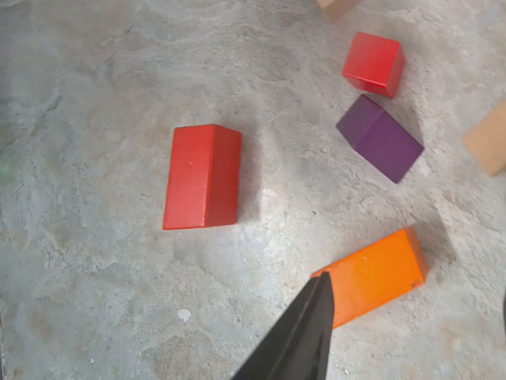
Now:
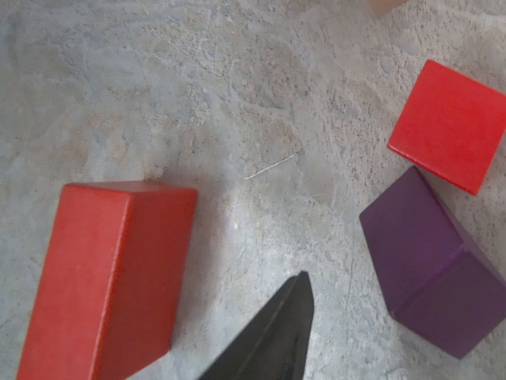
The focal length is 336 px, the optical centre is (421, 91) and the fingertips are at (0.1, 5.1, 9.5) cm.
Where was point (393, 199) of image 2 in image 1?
[352, 110]
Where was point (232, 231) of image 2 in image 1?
[265, 150]
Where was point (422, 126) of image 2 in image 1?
[358, 61]
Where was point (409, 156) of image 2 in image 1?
[353, 75]
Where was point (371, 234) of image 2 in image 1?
[344, 132]
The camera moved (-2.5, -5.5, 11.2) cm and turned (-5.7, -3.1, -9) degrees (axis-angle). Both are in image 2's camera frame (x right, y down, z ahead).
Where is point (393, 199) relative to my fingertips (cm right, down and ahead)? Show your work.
Same point in image 1: (352, 110)
Lens distortion: small
Corrected for the turn = (352, 110) rotated by (5.7, 3.1, 9) degrees = (371, 67)
Shift in y = 67 - 199 = -132 px
Pixels from centre = 67 - 91 = -24 px
Depth = (focal length * move down - pixels from centre * move ahead) / shift = (336 * (-5.5) - (-24) * 11.2) / (-132) = (-1848 - (-268.8)) / (-132) = -1579.2 / (-132) = 12.0 cm
Right of the camera ~ -1.0 cm
Down from the camera ~ 3.6 cm
From the fingertips = (right, down, depth) - fingertips = (-1.0, 3.6, 12.0) - (0.1, 5.1, 9.5) = (-1.1, -1.5, 2.5) cm
Between the fingers? no
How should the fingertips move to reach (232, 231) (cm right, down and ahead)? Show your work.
Same point in image 1: (265, 150)
Lens distortion: small
Corrected for the turn = (265, 150) rotated by (5.7, 3.1, 9) degrees = (283, 92)
Shift in y = 92 - 231 = -139 px
Pixels from centre = 92 - 91 = 1 px
Depth = (focal length * move down - pixels from centre * move ahead) / shift = (336 * (-5.5) - 1 * 11.2) / (-139) = (-1848 - 11.2) / (-139) = -1859.2 / (-139) = 13.4 cm
Right of the camera ~ -7.5 cm
Down from the camera ~ 5.2 cm
From the fingertips = (right, down, depth) - fingertips = (-7.5, 5.2, 13.4) - (0.1, 5.1, 9.5) = (-7.6, 0.1, 3.9) cm
Between the fingers? no
